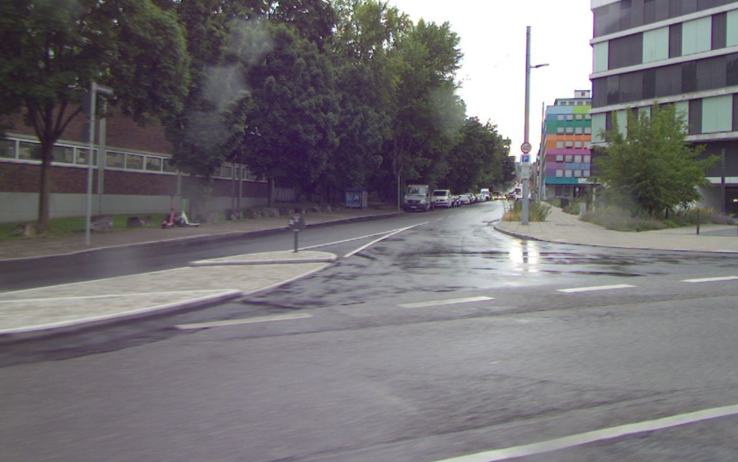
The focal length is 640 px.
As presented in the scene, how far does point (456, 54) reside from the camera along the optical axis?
205ft

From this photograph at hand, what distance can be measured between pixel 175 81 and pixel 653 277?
15874mm

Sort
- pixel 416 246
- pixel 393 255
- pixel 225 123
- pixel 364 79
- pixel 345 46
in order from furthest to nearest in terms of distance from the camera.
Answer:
pixel 345 46
pixel 364 79
pixel 225 123
pixel 416 246
pixel 393 255

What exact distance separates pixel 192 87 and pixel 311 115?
10252mm

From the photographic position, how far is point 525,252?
34433 mm

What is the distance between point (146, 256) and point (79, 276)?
346 centimetres

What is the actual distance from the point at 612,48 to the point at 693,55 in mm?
8926

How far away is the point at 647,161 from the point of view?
3321 centimetres

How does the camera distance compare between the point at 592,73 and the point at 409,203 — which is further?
the point at 592,73

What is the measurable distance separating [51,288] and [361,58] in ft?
143

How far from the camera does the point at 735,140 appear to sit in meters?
57.8

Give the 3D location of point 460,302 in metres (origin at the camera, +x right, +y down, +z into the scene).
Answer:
(1.18, 0.89, 8.68)

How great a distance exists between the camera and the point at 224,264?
1269 cm

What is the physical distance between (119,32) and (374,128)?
27.5 meters

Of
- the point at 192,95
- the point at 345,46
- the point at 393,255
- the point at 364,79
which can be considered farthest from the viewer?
the point at 345,46

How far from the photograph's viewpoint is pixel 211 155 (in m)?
27.0

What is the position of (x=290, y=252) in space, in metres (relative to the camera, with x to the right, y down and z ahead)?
(-1.75, 0.45, 14.15)

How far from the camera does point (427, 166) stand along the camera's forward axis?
70.9 metres

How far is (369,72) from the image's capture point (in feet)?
147

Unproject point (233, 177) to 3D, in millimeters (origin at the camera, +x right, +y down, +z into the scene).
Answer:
(-9265, -3513, 42884)

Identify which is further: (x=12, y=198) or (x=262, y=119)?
(x=262, y=119)

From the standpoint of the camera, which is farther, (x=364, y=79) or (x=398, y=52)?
(x=398, y=52)

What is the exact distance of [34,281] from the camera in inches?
384
